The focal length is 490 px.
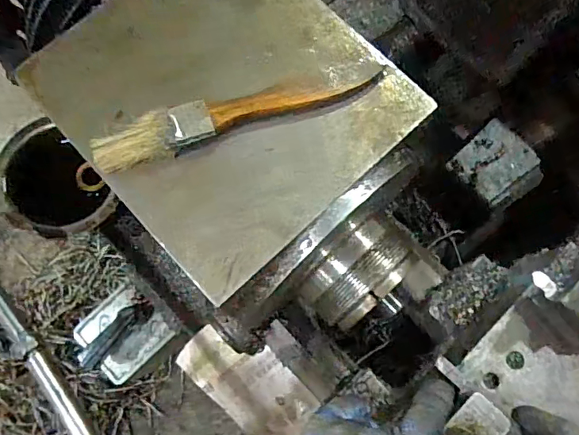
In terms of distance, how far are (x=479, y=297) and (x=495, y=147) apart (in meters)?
0.57

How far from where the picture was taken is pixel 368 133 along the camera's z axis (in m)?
0.25

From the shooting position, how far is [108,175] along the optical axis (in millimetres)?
242

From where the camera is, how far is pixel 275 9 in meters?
0.27

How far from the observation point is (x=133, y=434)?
1155mm

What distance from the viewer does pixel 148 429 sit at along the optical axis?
1.16 meters

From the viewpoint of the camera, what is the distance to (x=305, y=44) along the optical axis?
0.26 m

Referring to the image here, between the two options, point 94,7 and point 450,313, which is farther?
point 450,313

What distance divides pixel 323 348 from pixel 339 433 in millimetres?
133

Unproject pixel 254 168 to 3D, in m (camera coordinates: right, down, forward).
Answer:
(-0.018, -0.024, 0.244)

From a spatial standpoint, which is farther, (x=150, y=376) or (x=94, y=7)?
(x=150, y=376)

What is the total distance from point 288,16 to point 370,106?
0.229 ft

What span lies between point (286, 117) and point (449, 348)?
226mm

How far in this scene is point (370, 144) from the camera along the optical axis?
0.25m

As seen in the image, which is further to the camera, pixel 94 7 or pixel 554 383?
pixel 554 383

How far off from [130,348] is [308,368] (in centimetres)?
27.7

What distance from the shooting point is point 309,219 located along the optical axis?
0.784ft

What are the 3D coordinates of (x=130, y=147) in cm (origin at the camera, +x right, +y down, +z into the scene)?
(-7.9, -3.5, 24.0)

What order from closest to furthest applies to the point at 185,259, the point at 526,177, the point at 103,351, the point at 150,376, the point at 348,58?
1. the point at 185,259
2. the point at 348,58
3. the point at 103,351
4. the point at 526,177
5. the point at 150,376

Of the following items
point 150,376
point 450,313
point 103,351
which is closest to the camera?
point 450,313

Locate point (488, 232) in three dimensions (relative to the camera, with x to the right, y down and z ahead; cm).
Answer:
(34.8, 2.6, 84.9)

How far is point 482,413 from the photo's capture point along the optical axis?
0.27 metres

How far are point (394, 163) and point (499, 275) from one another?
0.18m
